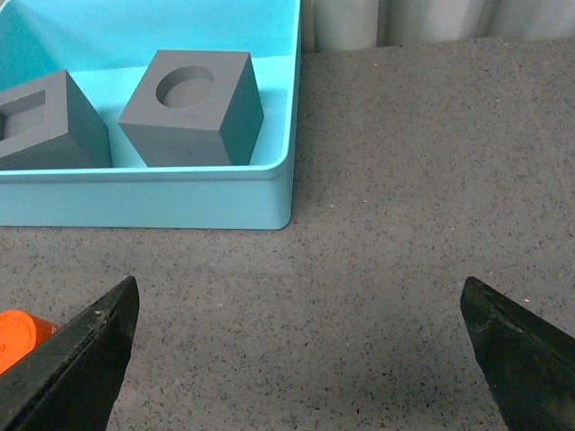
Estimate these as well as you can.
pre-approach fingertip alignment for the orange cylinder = Left by 160mm, down by 120mm
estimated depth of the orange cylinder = 230mm
